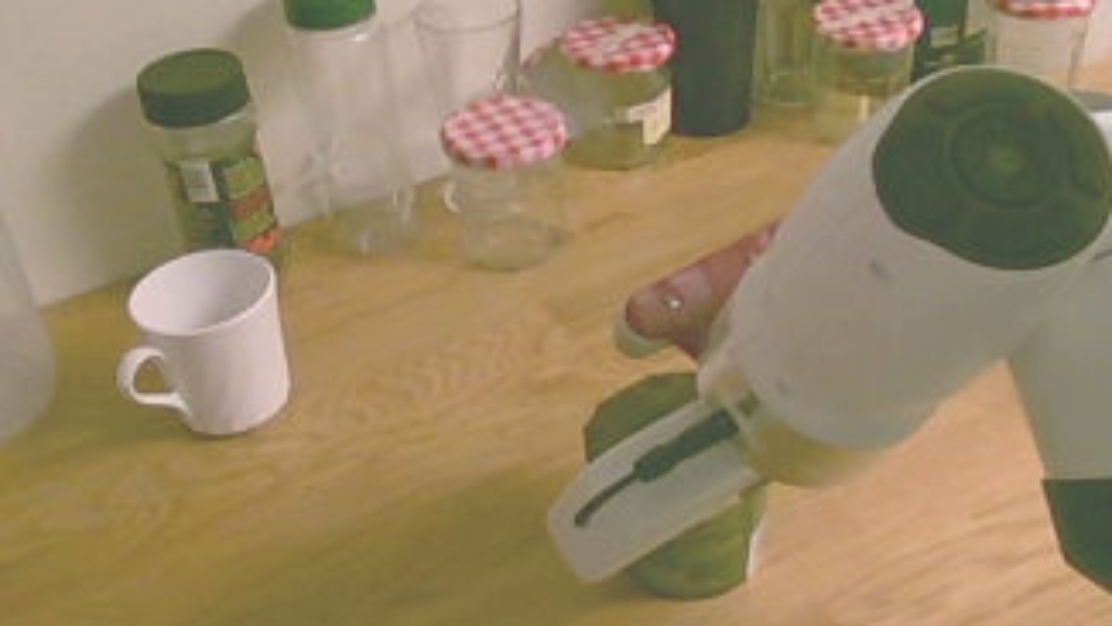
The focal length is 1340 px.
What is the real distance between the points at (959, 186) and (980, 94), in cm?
3.4
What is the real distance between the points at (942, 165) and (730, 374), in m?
0.138
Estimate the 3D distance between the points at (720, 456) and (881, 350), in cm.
11.8
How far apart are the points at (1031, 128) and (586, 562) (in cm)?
25.2
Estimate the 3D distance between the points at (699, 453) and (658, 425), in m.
0.019
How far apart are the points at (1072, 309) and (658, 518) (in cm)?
17.0
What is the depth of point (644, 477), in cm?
49.7
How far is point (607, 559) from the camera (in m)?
0.533
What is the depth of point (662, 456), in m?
0.501
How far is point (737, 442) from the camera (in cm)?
51.7
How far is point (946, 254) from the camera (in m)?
0.390
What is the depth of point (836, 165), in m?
0.423
